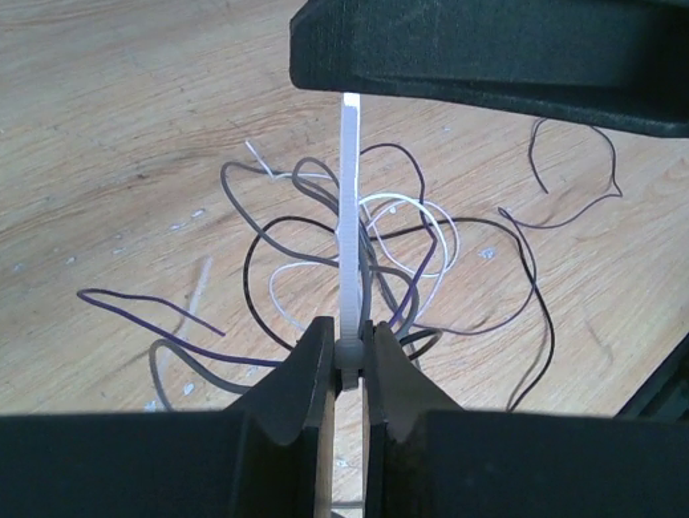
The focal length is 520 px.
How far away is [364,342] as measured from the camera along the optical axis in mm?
132

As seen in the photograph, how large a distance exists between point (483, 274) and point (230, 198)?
20.0 centimetres

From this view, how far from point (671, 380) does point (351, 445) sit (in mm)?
299

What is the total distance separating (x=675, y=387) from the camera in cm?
43.9

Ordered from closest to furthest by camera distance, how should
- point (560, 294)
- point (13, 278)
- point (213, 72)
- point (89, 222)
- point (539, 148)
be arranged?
point (13, 278), point (89, 222), point (213, 72), point (560, 294), point (539, 148)

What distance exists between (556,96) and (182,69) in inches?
12.41

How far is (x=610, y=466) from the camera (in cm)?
3.1

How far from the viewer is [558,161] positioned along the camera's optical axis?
46.4 cm

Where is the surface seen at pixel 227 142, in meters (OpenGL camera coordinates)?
(-0.080, 0.079, -0.360)

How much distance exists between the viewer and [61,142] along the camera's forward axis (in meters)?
0.32

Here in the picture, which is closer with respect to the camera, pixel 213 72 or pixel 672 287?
pixel 213 72

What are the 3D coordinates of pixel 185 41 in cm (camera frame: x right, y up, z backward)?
(-11.2, 15.2, -36.8)

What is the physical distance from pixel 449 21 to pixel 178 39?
319 mm

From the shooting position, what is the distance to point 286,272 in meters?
0.35

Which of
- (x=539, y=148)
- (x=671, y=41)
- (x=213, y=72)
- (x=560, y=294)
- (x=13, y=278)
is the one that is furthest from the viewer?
(x=539, y=148)

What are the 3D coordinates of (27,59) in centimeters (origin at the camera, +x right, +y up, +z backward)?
(-19.8, 12.5, -32.7)

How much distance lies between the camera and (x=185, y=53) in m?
0.37

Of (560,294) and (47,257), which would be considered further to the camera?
(560,294)

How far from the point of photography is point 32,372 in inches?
11.15

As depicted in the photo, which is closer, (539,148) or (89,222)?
(89,222)

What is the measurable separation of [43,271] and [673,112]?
31.1 cm

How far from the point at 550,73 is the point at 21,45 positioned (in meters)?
0.34

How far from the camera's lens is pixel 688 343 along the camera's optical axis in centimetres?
45.8
